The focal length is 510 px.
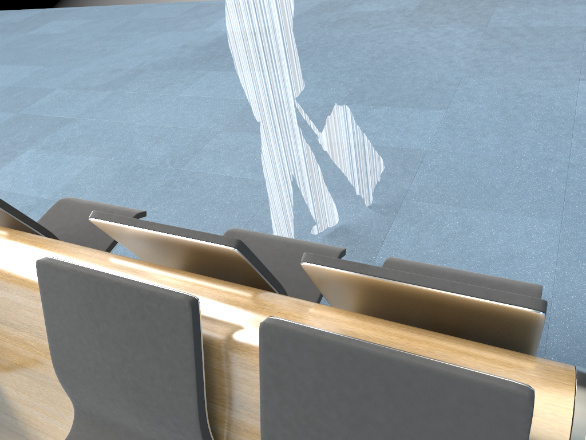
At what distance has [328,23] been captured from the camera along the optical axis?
505 cm

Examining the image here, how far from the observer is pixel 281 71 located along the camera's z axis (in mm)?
1985

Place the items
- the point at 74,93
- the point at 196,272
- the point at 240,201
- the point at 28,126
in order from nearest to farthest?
the point at 196,272, the point at 240,201, the point at 28,126, the point at 74,93

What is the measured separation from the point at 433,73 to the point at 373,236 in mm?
1862

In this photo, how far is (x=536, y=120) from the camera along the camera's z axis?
3021 millimetres

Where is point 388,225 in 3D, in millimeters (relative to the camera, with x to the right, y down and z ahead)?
(474, 27, 2510)

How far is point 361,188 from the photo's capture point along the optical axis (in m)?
2.57

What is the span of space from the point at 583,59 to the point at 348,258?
2473 millimetres

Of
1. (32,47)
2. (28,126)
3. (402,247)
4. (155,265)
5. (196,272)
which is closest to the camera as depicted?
(155,265)

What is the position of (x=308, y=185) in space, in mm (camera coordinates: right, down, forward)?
(73, -157, 2340)

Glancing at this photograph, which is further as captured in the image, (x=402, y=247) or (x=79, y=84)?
(x=79, y=84)

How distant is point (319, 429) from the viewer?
0.99 m

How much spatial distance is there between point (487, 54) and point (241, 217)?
2.41 metres

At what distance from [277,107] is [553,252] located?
1.33 metres

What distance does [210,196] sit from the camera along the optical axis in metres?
2.98

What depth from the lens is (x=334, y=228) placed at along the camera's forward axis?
8.40ft

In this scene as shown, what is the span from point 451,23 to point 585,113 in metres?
1.89

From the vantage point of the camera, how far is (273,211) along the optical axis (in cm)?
228

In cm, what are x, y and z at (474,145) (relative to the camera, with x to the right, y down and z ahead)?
(105, -43, 293)

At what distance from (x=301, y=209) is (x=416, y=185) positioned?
629 mm

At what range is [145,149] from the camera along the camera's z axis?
3602 mm

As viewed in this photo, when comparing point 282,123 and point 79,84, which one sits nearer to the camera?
point 282,123

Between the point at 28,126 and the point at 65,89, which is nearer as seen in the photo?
the point at 28,126
